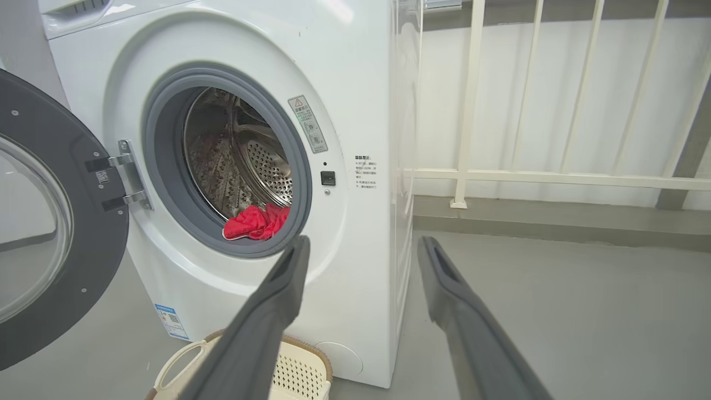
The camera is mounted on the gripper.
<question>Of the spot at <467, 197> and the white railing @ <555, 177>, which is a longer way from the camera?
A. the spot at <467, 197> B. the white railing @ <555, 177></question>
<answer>A</answer>
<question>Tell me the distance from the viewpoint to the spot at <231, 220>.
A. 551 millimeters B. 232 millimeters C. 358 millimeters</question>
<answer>A</answer>
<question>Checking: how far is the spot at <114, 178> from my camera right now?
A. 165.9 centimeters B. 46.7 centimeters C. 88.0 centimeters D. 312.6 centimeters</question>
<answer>B</answer>
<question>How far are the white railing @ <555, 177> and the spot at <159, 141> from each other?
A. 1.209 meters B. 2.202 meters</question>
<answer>A</answer>
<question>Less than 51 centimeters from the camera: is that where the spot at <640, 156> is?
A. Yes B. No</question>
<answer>B</answer>
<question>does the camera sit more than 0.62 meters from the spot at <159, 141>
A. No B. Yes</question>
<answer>A</answer>
